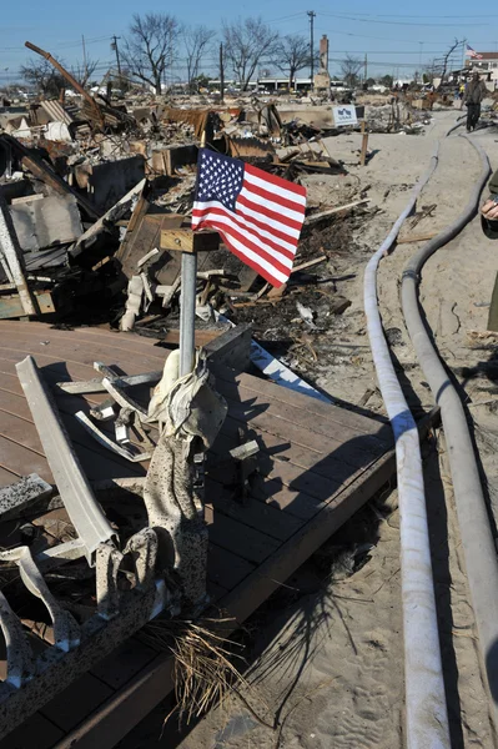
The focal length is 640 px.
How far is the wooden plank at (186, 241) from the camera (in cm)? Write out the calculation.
Endpoints: (160, 239), (220, 242)
Actual size ≈ 25.2 cm
Size in pixels = √((220 − 160)² + (242 − 239)²) = 60 px
Depth = focal length × actual size ÷ size in pixels = 640 × 25.2 ÷ 60 = 268.8 cm
